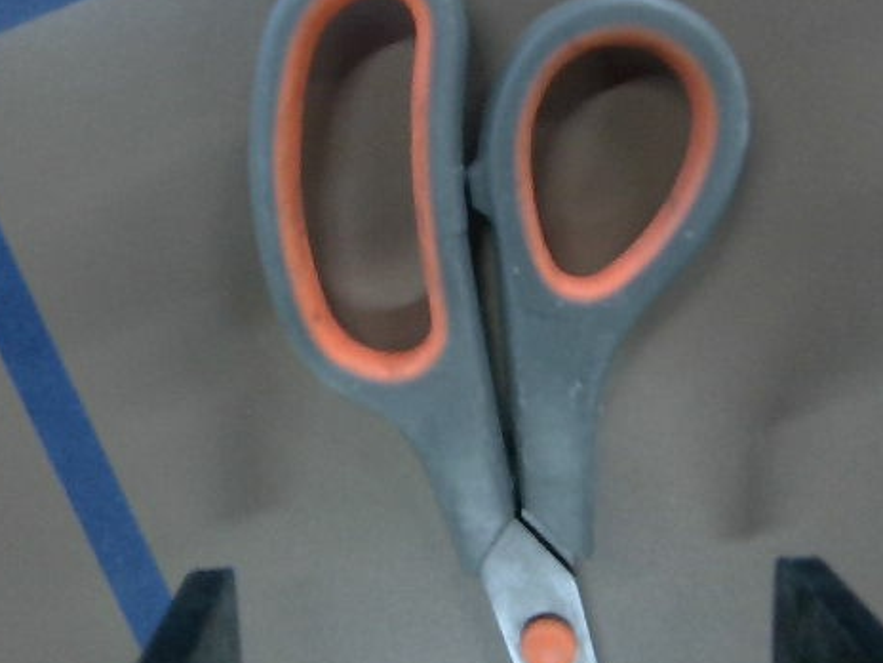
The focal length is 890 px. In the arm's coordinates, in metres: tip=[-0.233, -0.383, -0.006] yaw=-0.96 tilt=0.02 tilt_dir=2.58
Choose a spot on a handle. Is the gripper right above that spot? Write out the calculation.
Handle: at (432, 387)
Spot straight below the gripper: (499, 586)
Offset right in the picture ≈ -0.011 m
Offset up in the picture ≈ 0.040 m
Picture right, in the arm's axes = (cos(yaw), sin(yaw)) = (cos(-0.96), sin(-0.96)) = (0.574, -0.819)
Picture up, in the arm's axes = (-sin(yaw), cos(yaw)) = (0.819, 0.574)
Move = offset right · picture right + offset up · picture up = -0.011 · (0.574, -0.819) + 0.040 · (0.819, 0.574) = (0.026, 0.032) m
Target = tip + move = (-0.233, -0.383) + (0.026, 0.032) = (-0.207, -0.351) m
Length of the move = √(0.026² + 0.032²) = 0.041 m
Lined up (within 0.02 m)? 0.041 ≥ 0.02, so no
